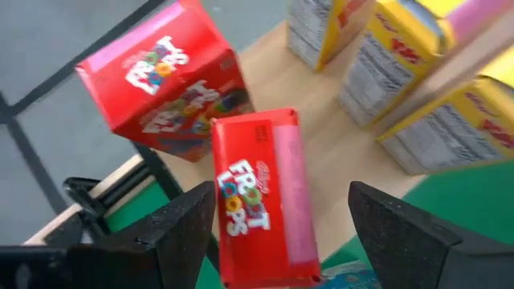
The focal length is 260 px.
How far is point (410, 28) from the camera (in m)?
0.116
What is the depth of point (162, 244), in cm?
6.1
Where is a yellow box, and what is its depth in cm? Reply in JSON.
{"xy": [455, 135], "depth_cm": 13.8}
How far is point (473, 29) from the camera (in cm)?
11.3
